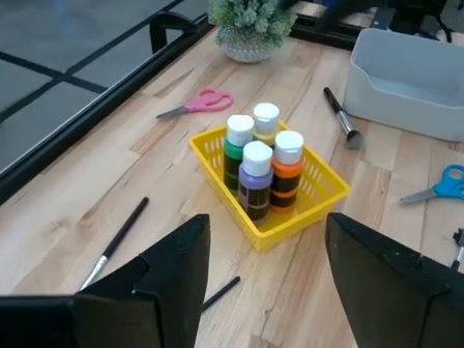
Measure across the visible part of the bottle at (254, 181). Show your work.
Actual size ≈ 3.0 cm
Edges: (240, 181), (271, 183)
Size in pixels = √((271 - 240)² + (183 - 181)²) = 31 px
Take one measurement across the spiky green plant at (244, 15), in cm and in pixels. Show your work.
Actual size ≈ 14.1 cm
Edges: (208, 15), (295, 15)
Size in pixels = 295 - 208 = 87 px
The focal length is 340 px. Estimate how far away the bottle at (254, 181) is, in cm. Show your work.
Depth = focal length × actual size / size in pixels = 340 × 3.0 / 31 = 32.9 cm
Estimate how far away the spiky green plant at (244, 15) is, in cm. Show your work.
Depth = focal length × actual size / size in pixels = 340 × 14.1 / 87 = 55.1 cm
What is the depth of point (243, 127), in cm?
33.0
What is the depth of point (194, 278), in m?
0.08
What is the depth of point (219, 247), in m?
0.35
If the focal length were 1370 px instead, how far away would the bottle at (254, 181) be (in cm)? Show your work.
Depth = focal length × actual size / size in pixels = 1370 × 3.0 / 31 = 132.6 cm
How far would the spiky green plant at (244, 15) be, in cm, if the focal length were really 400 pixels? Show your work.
Depth = focal length × actual size / size in pixels = 400 × 14.1 / 87 = 64.8 cm
